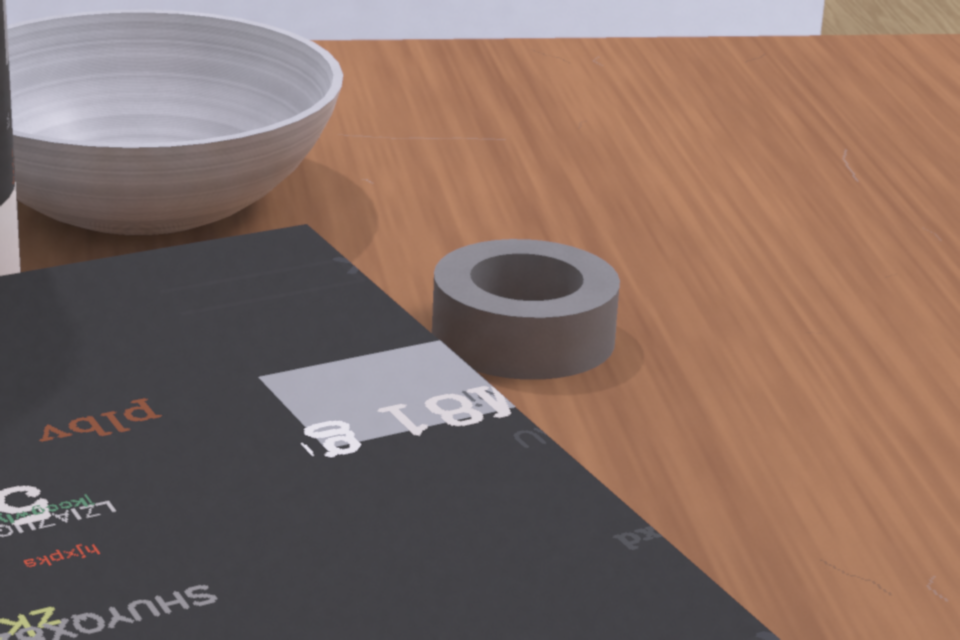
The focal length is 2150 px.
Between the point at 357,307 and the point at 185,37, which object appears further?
the point at 185,37

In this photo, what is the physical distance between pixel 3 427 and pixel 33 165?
15.7 centimetres

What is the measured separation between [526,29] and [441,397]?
2.44 m

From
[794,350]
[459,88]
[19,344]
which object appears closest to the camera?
[19,344]

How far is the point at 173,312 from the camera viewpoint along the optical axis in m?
0.54

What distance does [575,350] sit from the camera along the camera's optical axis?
1.937 feet

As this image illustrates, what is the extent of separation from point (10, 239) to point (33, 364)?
0.09m

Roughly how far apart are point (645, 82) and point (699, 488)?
0.997 feet

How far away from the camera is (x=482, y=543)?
0.45 metres

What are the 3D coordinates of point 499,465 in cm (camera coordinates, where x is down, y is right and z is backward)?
(3.3, 0.4, -48.1)

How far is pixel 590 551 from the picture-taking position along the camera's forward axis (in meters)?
0.45

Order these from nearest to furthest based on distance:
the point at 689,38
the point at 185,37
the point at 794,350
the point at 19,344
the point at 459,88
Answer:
1. the point at 19,344
2. the point at 794,350
3. the point at 185,37
4. the point at 459,88
5. the point at 689,38

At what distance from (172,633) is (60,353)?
0.407 ft

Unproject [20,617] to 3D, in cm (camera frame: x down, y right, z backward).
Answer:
(5.8, -8.9, -41.9)

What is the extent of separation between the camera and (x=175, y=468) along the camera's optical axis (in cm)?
47.4

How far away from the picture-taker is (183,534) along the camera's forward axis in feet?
1.47

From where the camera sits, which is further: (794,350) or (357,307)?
(794,350)

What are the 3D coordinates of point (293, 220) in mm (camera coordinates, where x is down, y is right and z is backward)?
(-31, -59, -681)

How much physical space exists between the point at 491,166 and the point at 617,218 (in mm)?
57

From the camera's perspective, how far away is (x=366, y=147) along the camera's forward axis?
74.1 centimetres

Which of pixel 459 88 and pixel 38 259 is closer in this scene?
pixel 38 259

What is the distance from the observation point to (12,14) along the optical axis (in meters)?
2.87

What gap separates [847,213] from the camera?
707 mm
